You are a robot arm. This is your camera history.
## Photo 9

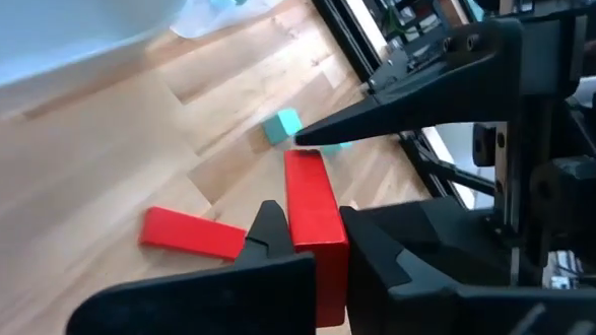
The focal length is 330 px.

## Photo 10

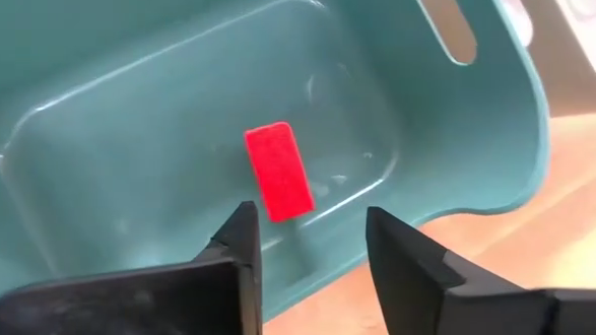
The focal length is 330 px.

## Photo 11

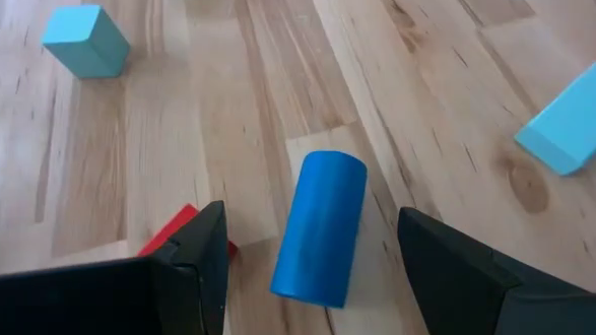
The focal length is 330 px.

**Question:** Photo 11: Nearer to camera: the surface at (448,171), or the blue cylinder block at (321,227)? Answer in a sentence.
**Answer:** Comparing how far the surface at (448,171) and the blue cylinder block at (321,227) are from the camera, the nearer is the blue cylinder block at (321,227).

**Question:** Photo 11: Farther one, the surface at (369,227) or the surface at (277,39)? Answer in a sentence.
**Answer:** Of the surface at (369,227) and the surface at (277,39), the one farther from the camera is the surface at (277,39).

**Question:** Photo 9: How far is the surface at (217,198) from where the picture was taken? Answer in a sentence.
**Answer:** The camera depth at the surface at (217,198) is 31.6 cm.

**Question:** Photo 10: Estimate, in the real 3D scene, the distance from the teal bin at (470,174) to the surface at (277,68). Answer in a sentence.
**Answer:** The vector from the teal bin at (470,174) to the surface at (277,68) has a length of 10.3 cm.

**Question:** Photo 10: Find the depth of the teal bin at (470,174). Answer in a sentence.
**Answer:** The teal bin at (470,174) lies at roughly 12.4 cm from the camera.

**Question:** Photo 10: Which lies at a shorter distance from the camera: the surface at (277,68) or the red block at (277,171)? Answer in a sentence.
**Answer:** Of the two, the surface at (277,68) and the red block at (277,171), the one nearest the camera is the red block at (277,171).

